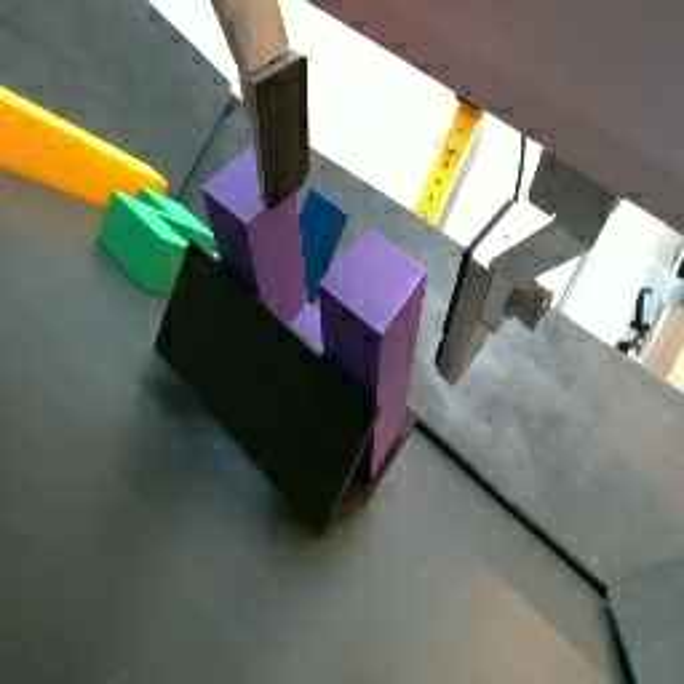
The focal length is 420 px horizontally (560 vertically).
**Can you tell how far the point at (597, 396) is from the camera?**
Approx. 16.0 inches.

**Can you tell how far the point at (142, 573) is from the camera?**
Approx. 4.5 inches.

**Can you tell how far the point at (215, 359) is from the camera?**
Approx. 8.0 inches.

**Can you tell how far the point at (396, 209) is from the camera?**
Approx. 21.3 inches.

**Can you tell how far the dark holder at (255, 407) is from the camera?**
Approx. 7.6 inches.

